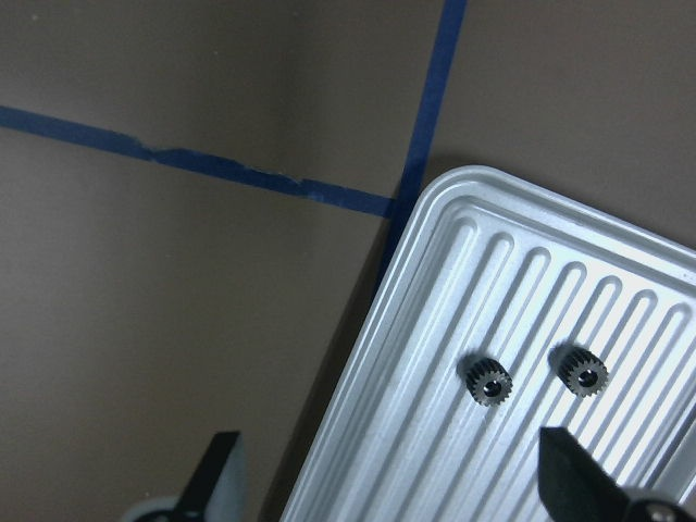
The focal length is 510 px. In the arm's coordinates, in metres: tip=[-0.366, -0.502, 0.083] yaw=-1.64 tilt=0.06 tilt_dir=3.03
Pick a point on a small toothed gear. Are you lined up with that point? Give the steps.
Small toothed gear: at (489, 383)
Where the gripper would land: (374, 341)
Error right in the image ≈ 0.058 m
Error up in the image ≈ -0.023 m
Image right, in the arm's axes = (cos(yaw), sin(yaw)) = (cos(-1.64), sin(-1.64)) = (-0.069, -0.998)
Image up, in the arm's axes = (-sin(yaw), cos(yaw)) = (0.998, -0.069)
Move = error right · image right + error up · image up = 0.058 · (-0.069, -0.998) + (-0.023) · (0.998, -0.069) = (-0.027, -0.056) m
Goal = tip + move = (-0.366, -0.502) + (-0.027, -0.056) = (-0.393, -0.558) m
Length of the move = √((-0.027)² + (-0.056)²) = 0.062 m
Lined up (within 0.02 m)? 0.062 ≥ 0.02, so no
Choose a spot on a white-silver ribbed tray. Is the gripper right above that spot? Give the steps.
White-silver ribbed tray: at (508, 271)
Where the gripper would land: (374, 341)
Error right in the image ≈ 0.067 m
Error up in the image ≈ 0.035 m
Image right, in the arm's axes = (cos(yaw), sin(yaw)) = (cos(-1.64), sin(-1.64)) = (-0.069, -0.998)
Image up, in the arm's axes = (-sin(yaw), cos(yaw)) = (0.998, -0.069)
Move = error right · image right + error up · image up = 0.067 · (-0.069, -0.998) + 0.035 · (0.998, -0.069) = (0.030, -0.069) m
Goal = tip + move = (-0.366, -0.502) + (0.030, -0.069) = (-0.336, -0.571) m
Length of the move = √(0.030² + (-0.069)²) = 0.075 m
Lined up (within 0.02 m)? 0.075 ≥ 0.02, so no
